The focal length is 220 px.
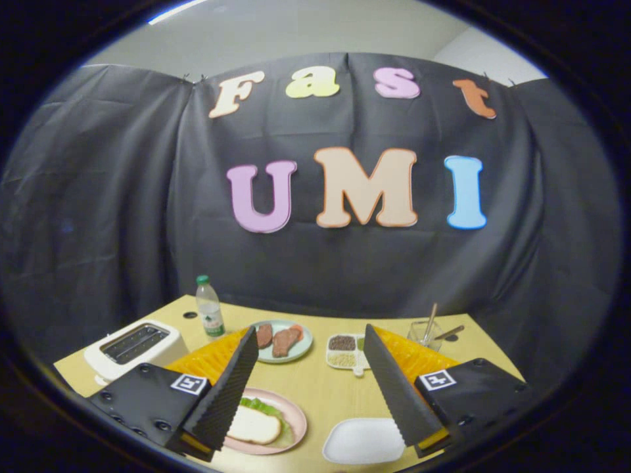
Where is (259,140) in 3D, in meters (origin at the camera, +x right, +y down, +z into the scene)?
(-0.209, -0.414, 0.717)

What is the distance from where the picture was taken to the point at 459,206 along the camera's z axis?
1.970 feet

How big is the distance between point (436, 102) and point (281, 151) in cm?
62.9

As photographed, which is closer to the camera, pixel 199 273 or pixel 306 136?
pixel 306 136

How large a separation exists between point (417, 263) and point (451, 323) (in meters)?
0.282

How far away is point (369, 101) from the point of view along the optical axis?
60.7 centimetres

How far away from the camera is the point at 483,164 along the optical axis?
54.6 centimetres

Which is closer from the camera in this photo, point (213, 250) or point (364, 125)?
point (364, 125)

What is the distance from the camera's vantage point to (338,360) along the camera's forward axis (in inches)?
17.50

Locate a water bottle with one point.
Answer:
(210, 305)

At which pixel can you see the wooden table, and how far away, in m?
[318,387], 0.359 m

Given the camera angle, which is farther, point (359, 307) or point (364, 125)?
point (359, 307)

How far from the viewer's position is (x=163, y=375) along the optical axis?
5.5 centimetres

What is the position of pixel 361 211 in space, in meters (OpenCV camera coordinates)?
(0.148, -0.095, 0.685)

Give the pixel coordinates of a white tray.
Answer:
(363, 439)

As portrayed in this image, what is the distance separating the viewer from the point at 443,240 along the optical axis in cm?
63.5

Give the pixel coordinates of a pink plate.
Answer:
[299, 420]

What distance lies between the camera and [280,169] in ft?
2.348

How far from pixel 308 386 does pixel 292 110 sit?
97.6 cm

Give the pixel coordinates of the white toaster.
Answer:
[134, 345]

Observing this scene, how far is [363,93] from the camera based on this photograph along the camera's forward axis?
0.605 metres

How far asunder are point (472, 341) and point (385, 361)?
2.072 feet
